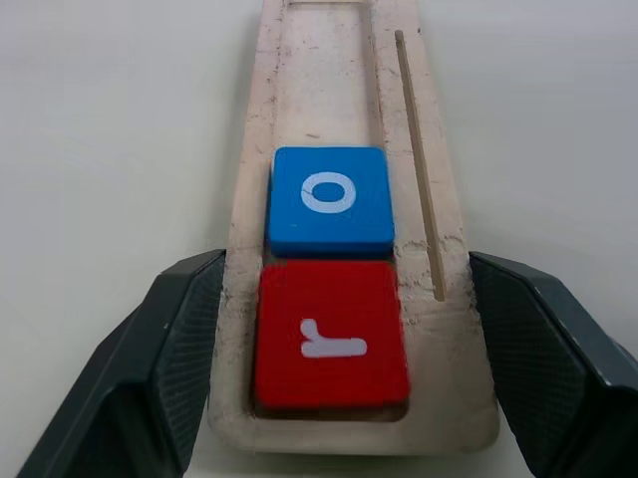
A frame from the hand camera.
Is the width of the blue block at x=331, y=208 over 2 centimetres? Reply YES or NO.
YES
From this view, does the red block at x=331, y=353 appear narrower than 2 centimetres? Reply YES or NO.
NO
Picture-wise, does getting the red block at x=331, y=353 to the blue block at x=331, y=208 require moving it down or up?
up
